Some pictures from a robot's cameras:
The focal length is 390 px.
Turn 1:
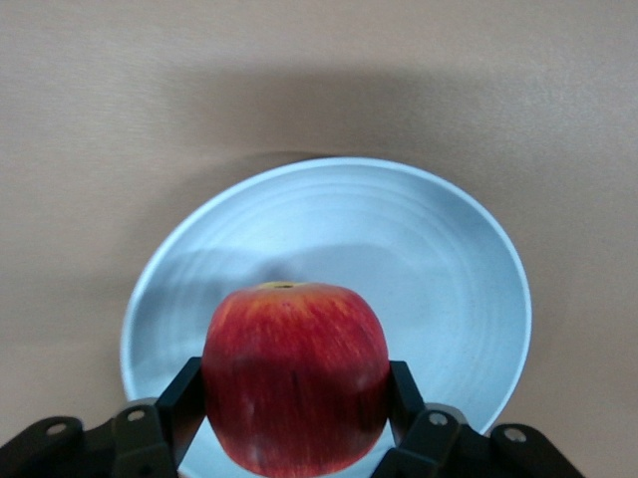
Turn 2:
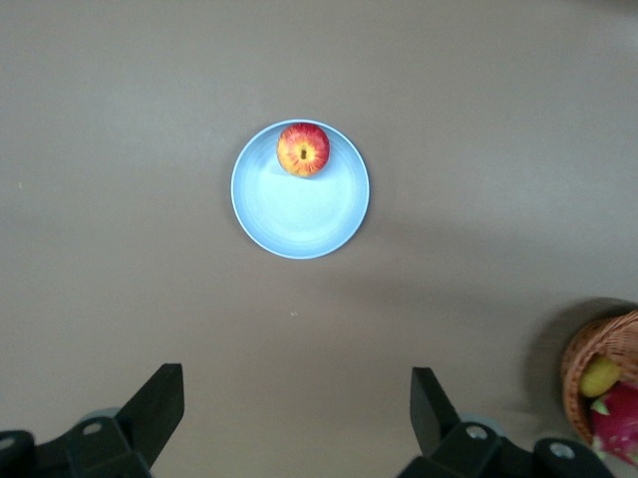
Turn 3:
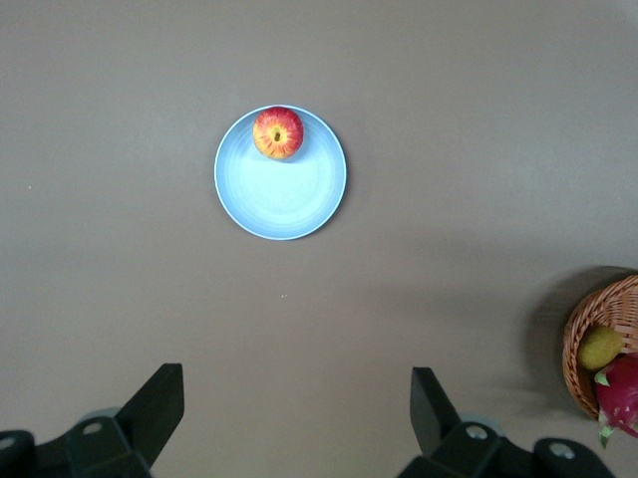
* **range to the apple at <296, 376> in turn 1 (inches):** 4.8
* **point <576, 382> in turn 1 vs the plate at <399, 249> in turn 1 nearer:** plate at <399, 249> in turn 1
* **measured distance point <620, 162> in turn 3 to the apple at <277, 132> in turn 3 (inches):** 19.8
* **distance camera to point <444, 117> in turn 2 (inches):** 22.3
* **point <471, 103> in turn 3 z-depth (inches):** 22.3
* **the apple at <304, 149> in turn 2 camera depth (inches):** 20.2
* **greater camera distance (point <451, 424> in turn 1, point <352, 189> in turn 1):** point <352, 189> in turn 1
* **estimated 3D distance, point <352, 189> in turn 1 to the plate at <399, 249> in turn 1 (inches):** 1.6
